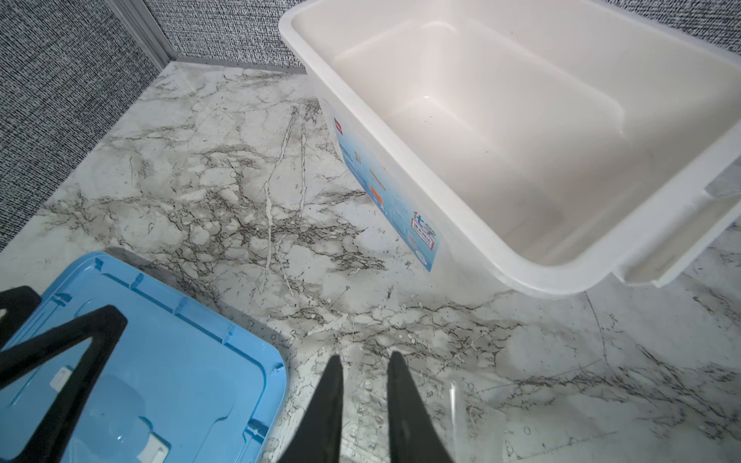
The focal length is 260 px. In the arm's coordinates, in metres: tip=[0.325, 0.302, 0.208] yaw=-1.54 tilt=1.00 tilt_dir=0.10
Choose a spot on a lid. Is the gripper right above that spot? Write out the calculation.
Lid: pixel (188, 392)
Where the gripper would land: (376, 379)
Gap right in the image ≈ -0.193 m
Gap up in the image ≈ -0.010 m
Image right, in the arm's axes = (cos(yaw), sin(yaw)) = (cos(-1.54), sin(-1.54)) = (0.031, -1.000)
Image up, in the arm's axes = (-sin(yaw), cos(yaw)) = (1.000, 0.031)
Move = gap right × image right + gap up × image up = -0.193 × (0.031, -1.000) + (-0.010) × (1.000, 0.031) = (-0.016, 0.193) m
Target = tip + move = (0.325, 0.302) + (-0.016, 0.193) = (0.309, 0.495) m
Length of the move = √((-0.016)² + 0.193²) = 0.194 m
Lined up (within 0.02 m)? 0.194 ≥ 0.02, so no
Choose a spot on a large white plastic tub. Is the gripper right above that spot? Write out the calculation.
Large white plastic tub: pixel (538, 122)
Where the gripper would land: (376, 379)
Gap right in the image ≈ 0.197 m
Gap up in the image ≈ 0.235 m
Image right, in the arm's axes = (cos(yaw), sin(yaw)) = (cos(-1.54), sin(-1.54)) = (0.031, -1.000)
Image up, in the arm's axes = (-sin(yaw), cos(yaw)) = (1.000, 0.031)
Move = gap right × image right + gap up × image up = 0.197 × (0.031, -1.000) + 0.235 × (1.000, 0.031) = (0.241, -0.190) m
Target = tip + move = (0.325, 0.302) + (0.241, -0.190) = (0.566, 0.112) m
Length of the move = √(0.241² + (-0.190)²) = 0.307 m
Lined up (within 0.02 m)? 0.307 ≥ 0.02, so no
